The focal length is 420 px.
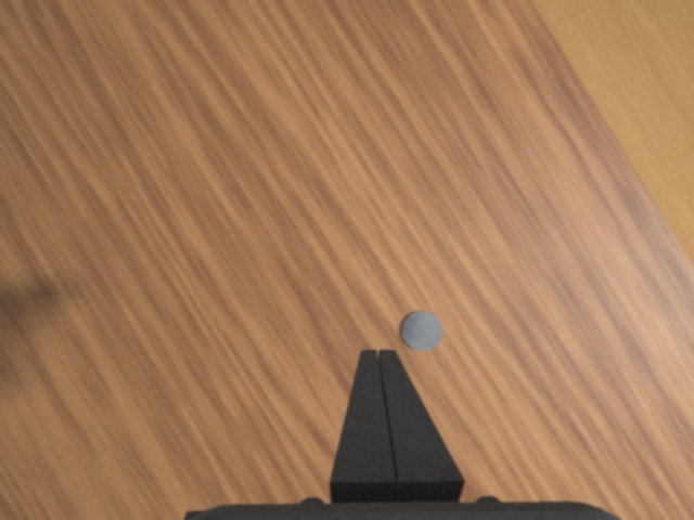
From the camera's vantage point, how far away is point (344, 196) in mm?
256

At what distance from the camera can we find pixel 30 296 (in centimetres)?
26.4

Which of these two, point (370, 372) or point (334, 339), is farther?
point (334, 339)

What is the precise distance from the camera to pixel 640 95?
1.150 m

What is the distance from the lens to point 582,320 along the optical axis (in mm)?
254

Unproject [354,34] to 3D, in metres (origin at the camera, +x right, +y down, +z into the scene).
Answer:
(0.004, -0.137, 0.253)

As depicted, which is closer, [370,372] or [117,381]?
[370,372]

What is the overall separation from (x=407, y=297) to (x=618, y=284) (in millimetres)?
127

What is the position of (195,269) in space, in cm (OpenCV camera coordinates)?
(-9.4, 0.6, 26.0)

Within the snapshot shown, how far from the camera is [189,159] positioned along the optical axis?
0.847ft

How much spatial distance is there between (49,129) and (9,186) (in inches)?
1.74

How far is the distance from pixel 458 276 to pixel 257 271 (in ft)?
0.404

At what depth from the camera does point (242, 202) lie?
25.8 centimetres

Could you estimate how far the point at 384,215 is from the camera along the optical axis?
0.838 ft

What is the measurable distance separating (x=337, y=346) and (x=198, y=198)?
4.92 inches

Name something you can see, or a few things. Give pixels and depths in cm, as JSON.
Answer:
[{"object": "coin", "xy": [422, 330], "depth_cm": 25.5}]

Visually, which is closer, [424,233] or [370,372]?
[370,372]

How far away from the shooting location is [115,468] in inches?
10.43
